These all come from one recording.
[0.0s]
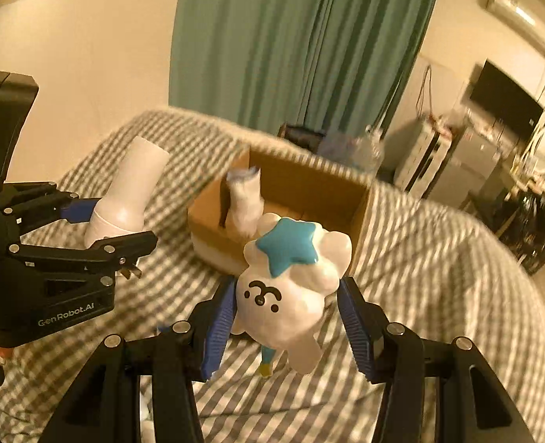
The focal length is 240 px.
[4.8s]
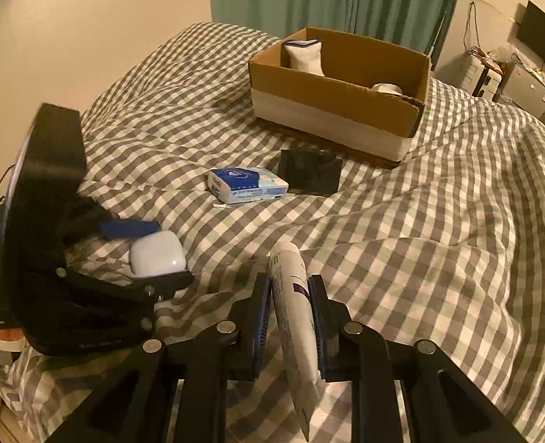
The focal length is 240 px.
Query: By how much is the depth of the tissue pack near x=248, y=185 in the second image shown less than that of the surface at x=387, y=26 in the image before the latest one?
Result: 120.1 cm
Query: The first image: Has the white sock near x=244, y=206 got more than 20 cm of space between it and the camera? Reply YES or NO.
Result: YES
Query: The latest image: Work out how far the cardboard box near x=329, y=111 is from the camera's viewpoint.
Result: 25.6 cm
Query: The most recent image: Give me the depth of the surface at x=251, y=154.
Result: 30.0 cm
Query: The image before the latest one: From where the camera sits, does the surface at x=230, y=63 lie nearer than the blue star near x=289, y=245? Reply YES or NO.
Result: NO
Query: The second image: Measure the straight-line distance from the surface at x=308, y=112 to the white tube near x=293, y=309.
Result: 24.9 cm
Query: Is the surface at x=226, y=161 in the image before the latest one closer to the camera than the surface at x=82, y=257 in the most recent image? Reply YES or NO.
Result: NO
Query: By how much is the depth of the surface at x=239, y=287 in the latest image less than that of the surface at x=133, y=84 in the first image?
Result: 47.6 cm
